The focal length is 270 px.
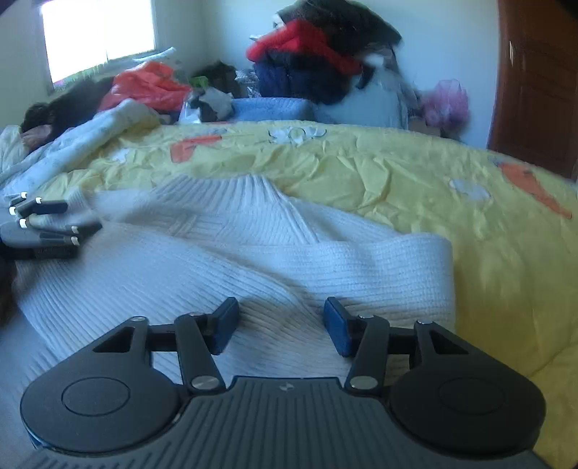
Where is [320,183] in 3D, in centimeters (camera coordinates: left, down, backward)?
(-3.9, -6.6, -30.2)

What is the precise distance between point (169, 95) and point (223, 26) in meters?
2.04

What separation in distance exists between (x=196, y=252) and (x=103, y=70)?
91.75 inches

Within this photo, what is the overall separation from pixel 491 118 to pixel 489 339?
205.4 centimetres

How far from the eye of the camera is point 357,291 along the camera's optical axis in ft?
0.50

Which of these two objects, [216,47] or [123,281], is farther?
[216,47]

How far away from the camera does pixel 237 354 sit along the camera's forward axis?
13.5 centimetres

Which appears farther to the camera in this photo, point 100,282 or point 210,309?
point 100,282

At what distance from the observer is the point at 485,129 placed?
143.0 centimetres

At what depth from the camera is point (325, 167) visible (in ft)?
1.07

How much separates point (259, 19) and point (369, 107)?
1.45m

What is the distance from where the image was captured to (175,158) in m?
0.41

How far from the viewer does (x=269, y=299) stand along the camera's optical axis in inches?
6.44

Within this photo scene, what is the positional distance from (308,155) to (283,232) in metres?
0.18

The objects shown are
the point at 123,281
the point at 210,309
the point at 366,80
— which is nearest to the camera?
the point at 210,309

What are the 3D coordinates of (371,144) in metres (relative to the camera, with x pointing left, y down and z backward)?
(-0.134, -0.151, -0.387)

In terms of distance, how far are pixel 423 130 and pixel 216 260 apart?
167.5 centimetres

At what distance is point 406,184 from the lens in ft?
0.94

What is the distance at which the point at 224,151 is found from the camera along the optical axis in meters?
0.40

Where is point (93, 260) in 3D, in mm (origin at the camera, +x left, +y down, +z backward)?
(179, 18, -204)

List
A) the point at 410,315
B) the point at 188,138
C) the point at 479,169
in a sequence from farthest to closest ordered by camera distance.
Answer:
the point at 188,138
the point at 479,169
the point at 410,315

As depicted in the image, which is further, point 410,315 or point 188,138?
point 188,138

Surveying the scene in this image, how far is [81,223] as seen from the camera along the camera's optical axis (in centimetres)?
24.8
